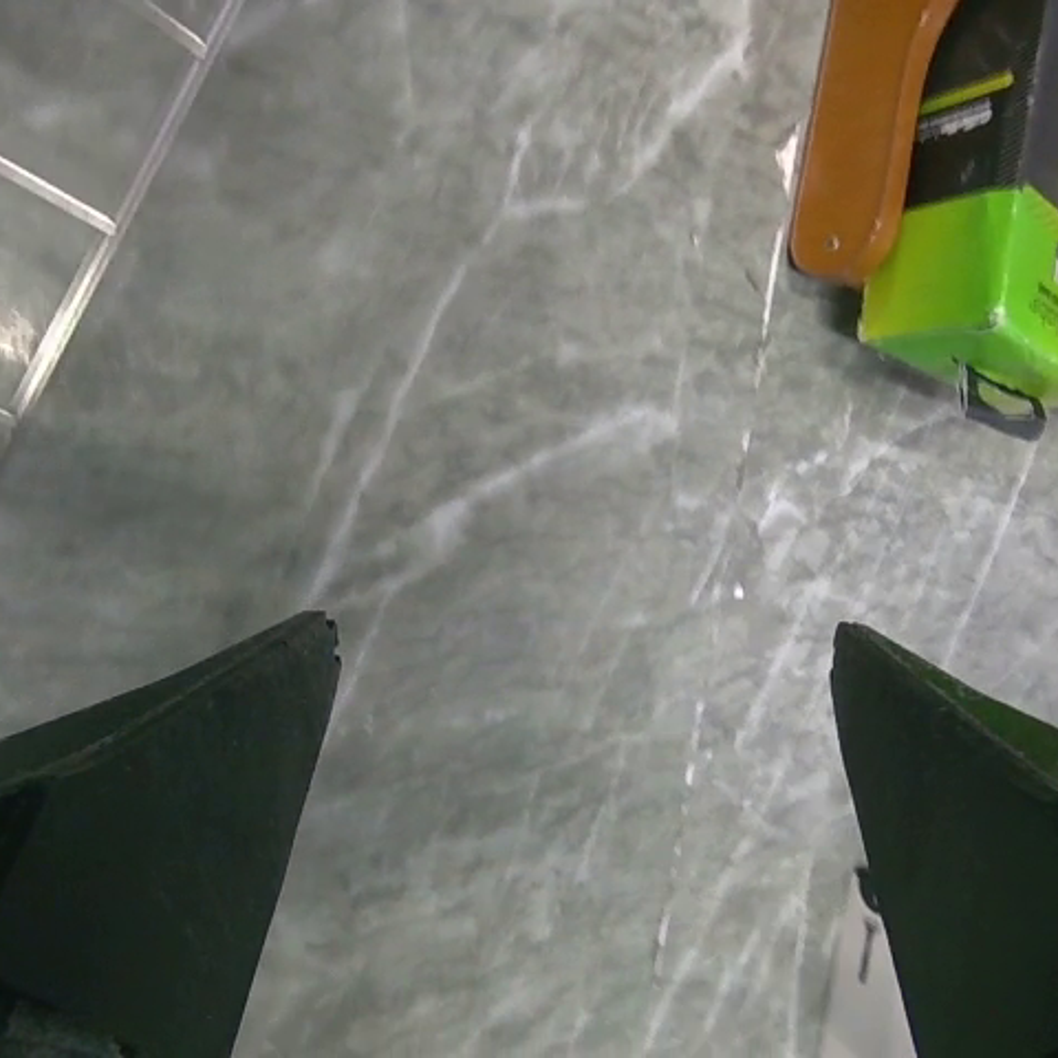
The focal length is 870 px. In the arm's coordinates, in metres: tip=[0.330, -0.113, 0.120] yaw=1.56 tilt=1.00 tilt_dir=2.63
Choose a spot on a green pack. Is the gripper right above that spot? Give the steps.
Green pack: at (1012, 274)
Where the gripper would land: (358, 579)
Error right in the image ~ 0.179 m
Error up in the image ~ 0.095 m
Image right, in the arm's axes = (cos(yaw), sin(yaw)) = (cos(1.56), sin(1.56)) = (0.011, 1.000)
Image up, in the arm's axes = (-sin(yaw), cos(yaw)) = (-1.000, 0.011)
Move = error right * image right + error up * image up = 0.179 * (0.011, 1.000) + 0.095 * (-1.000, 0.011) = (-0.093, 0.180) m
New position = tip + move = (0.330, -0.113) + (-0.093, 0.180) = (0.237, 0.067) m
Distance to move = sqrt((-0.093)**2 + 0.180**2) = 0.203 m
Lined up (within 0.02 m)? 0.203 >= 0.02, so no
